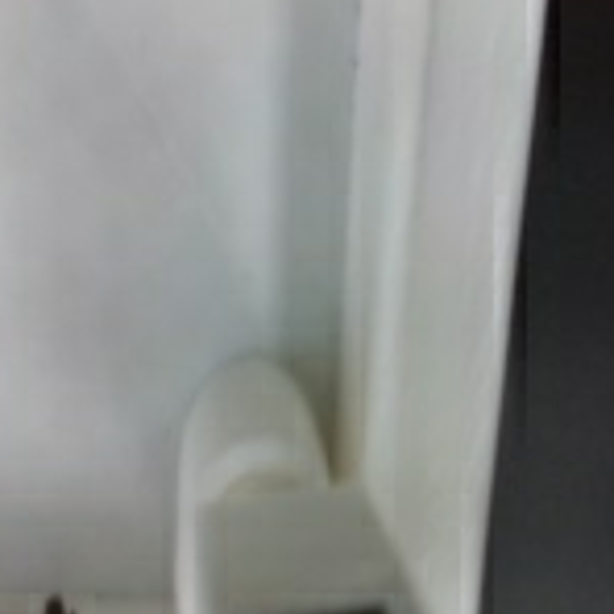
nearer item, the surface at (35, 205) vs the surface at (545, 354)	the surface at (35, 205)
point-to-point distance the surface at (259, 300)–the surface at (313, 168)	0.8 inches
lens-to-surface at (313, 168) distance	5.8 inches
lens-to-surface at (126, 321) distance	5.8 inches
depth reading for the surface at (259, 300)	6.0 inches
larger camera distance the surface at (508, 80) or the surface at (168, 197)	the surface at (168, 197)
